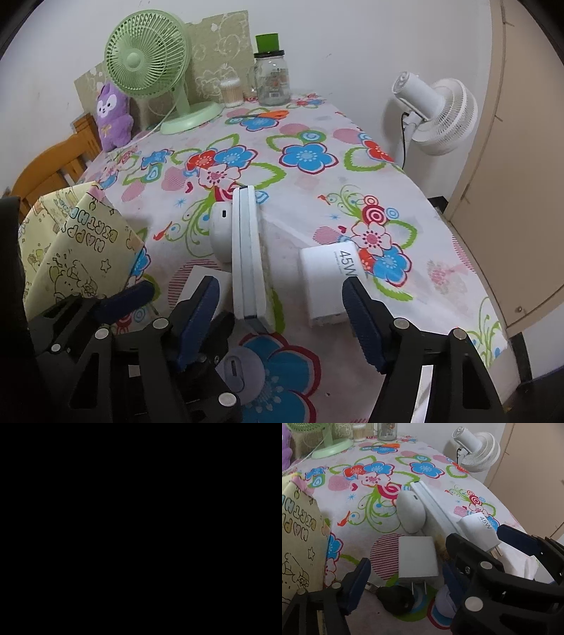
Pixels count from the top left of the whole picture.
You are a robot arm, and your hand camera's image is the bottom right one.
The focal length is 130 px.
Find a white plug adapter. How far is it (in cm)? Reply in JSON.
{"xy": [418, 558], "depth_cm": 12.3}
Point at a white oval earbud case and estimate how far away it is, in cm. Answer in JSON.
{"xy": [411, 511], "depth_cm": 14.2}
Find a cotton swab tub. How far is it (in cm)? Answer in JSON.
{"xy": [359, 433], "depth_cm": 39.5}
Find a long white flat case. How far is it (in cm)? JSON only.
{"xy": [436, 507], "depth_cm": 14.2}
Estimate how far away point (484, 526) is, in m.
0.152
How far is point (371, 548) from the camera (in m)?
0.151
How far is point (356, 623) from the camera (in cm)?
9.6
